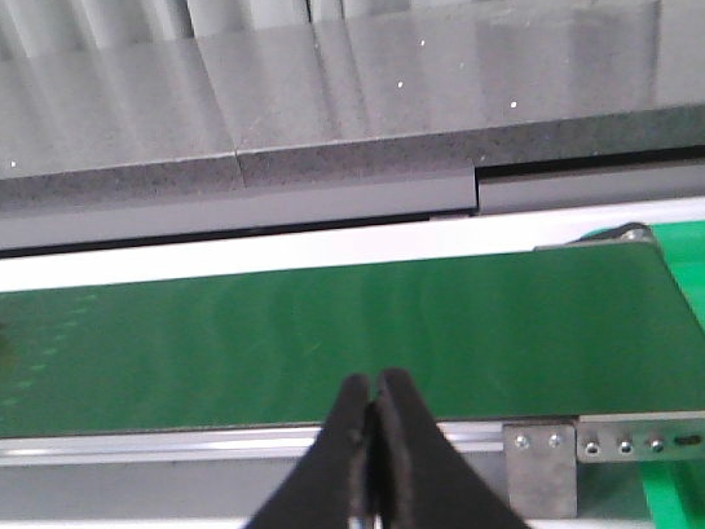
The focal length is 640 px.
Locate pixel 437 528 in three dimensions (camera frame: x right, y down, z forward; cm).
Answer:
(0.9, 2.8, 6.9)

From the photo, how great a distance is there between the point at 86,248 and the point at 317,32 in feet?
1.68

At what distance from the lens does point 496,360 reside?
1.113 feet

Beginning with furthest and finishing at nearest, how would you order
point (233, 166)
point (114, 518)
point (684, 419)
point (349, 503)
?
point (233, 166) → point (114, 518) → point (684, 419) → point (349, 503)

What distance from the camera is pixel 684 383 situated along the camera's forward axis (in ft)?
1.00

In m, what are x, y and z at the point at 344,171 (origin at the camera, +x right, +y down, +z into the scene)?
(-0.007, -0.087, 0.593)

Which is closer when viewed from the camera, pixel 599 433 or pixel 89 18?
pixel 599 433

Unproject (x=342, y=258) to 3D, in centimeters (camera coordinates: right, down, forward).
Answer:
(-1.0, -0.6, 58.7)

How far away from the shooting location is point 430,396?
1.069ft

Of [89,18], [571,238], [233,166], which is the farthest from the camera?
[89,18]

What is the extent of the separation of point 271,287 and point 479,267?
0.14 metres

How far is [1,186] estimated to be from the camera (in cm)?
64.4

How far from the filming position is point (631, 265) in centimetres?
39.0

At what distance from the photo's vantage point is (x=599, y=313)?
0.36 meters

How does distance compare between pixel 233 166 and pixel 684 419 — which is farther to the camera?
pixel 233 166

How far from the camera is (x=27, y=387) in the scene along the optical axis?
0.39 metres

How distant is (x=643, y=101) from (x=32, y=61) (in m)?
1.02

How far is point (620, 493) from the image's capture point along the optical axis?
0.34 meters

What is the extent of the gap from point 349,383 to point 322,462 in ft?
0.08

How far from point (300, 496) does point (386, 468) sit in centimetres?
1.6

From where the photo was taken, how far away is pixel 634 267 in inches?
15.27

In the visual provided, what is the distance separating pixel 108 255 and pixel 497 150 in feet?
1.32

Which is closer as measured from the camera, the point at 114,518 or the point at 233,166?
the point at 114,518
